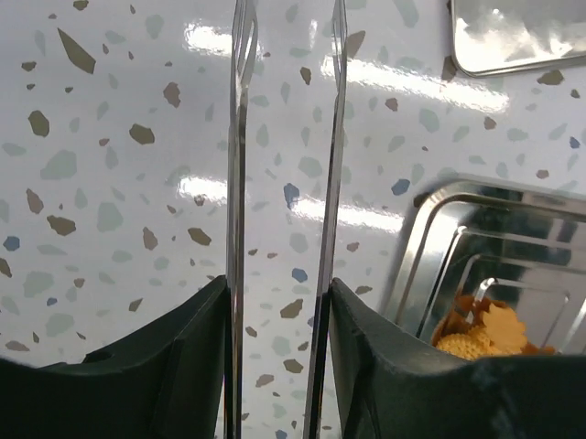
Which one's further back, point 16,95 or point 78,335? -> From the camera's viewpoint, the farther of point 16,95 and point 78,335 is point 78,335.
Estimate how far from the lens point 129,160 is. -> In this image, the depth of point 129,160 is roughly 276 mm.
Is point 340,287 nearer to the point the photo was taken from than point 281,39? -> Yes.
